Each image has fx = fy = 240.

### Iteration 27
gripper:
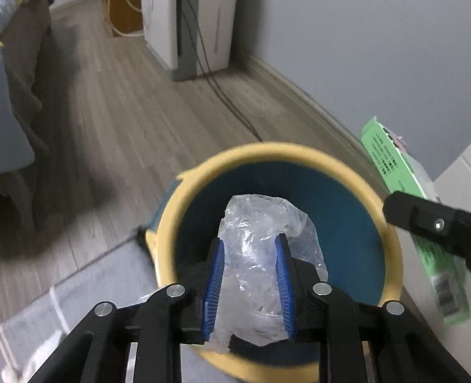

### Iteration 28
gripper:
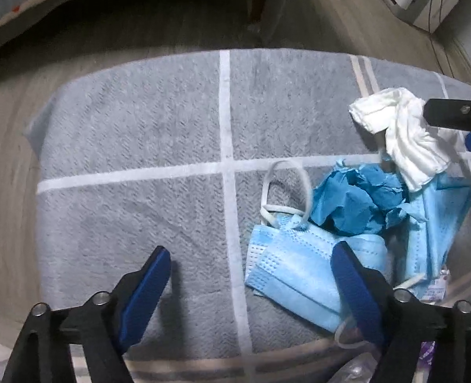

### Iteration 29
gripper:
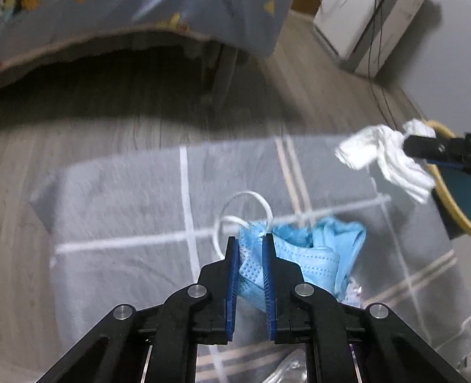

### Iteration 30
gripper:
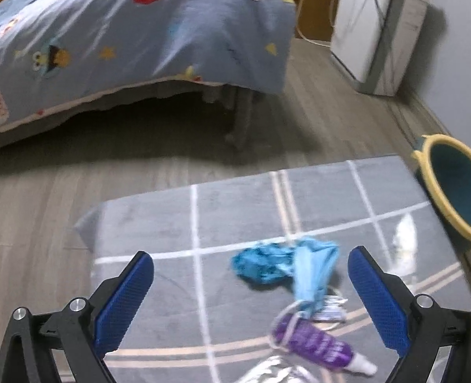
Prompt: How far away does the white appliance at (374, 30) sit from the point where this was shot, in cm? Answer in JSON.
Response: {"estimate_cm": 68}

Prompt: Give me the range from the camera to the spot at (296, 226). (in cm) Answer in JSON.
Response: {"estimate_cm": 31}

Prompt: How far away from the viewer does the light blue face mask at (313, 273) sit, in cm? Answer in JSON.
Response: {"estimate_cm": 24}

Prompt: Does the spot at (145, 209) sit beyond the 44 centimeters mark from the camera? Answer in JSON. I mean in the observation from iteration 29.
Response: {"estimate": false}

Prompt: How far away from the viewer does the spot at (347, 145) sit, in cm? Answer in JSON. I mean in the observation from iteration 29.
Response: {"estimate_cm": 19}

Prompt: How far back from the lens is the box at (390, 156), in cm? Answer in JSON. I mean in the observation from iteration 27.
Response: {"estimate_cm": 11}

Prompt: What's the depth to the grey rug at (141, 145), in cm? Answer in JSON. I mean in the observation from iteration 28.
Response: {"estimate_cm": 15}

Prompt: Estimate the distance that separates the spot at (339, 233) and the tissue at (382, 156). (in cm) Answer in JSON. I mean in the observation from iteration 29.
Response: {"estimate_cm": 8}

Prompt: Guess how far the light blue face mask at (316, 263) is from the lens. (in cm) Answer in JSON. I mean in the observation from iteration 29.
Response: {"estimate_cm": 14}

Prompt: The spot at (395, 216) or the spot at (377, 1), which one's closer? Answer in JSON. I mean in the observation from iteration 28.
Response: {"estimate": "spot at (395, 216)"}

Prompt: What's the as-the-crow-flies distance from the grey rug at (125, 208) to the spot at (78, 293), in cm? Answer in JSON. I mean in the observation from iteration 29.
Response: {"estimate_cm": 10}

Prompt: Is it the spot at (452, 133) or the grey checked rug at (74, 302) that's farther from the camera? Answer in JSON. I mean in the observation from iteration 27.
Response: {"estimate": "spot at (452, 133)"}

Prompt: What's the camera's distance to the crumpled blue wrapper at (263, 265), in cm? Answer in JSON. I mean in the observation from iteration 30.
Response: {"estimate_cm": 25}

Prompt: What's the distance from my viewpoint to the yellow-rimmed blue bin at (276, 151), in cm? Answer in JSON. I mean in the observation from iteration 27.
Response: {"estimate_cm": 28}

